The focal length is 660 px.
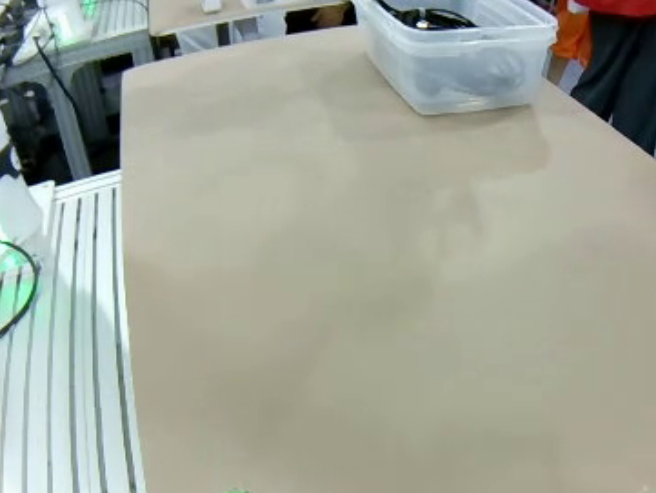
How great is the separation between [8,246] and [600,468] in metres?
0.841

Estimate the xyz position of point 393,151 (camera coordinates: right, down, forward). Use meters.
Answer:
(0.073, -0.109, 0.748)

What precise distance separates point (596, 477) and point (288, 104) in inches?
25.51

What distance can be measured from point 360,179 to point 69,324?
0.406 m

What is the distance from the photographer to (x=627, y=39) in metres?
1.740

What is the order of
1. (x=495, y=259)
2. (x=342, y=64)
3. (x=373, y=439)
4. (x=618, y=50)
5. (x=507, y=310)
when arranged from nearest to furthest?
1. (x=373, y=439)
2. (x=507, y=310)
3. (x=495, y=259)
4. (x=342, y=64)
5. (x=618, y=50)

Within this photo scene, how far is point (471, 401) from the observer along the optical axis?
0.445 meters

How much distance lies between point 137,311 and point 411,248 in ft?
0.827

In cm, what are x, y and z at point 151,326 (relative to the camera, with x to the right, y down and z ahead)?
(-15.1, 6.4, 54.4)

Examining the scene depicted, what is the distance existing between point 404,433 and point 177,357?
195 millimetres

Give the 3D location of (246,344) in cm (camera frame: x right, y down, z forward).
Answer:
(-6.6, 7.6, 51.6)

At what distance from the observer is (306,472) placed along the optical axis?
412 millimetres

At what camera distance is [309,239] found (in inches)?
24.52

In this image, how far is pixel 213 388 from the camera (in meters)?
0.480

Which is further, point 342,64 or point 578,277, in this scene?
point 342,64

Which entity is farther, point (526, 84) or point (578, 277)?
point (526, 84)

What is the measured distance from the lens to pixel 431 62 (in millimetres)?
764

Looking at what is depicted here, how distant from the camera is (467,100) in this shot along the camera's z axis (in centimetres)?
80.8

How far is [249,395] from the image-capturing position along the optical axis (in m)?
0.471

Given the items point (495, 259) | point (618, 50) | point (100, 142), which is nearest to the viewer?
point (495, 259)

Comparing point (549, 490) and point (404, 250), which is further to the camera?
point (404, 250)

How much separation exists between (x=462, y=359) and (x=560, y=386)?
76 mm

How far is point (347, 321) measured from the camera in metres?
0.525
